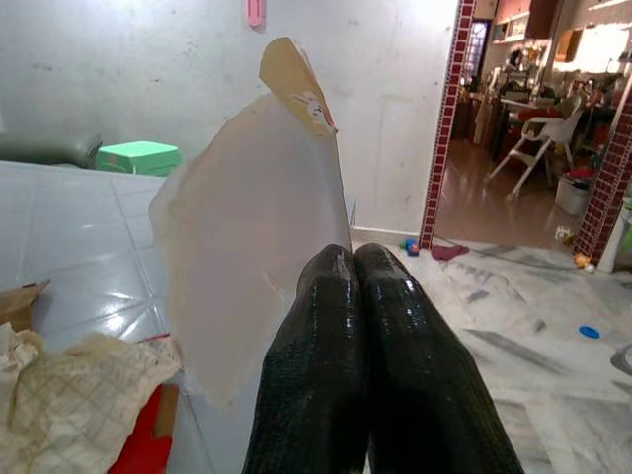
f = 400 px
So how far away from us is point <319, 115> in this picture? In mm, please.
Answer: about 115 millimeters
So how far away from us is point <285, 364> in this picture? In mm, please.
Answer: about 61 millimeters
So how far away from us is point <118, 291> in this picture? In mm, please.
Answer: about 400 millimeters
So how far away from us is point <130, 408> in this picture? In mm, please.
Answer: about 230 millimeters
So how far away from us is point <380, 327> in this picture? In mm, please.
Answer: about 66 millimeters
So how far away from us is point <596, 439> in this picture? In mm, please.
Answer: about 1104 millimeters
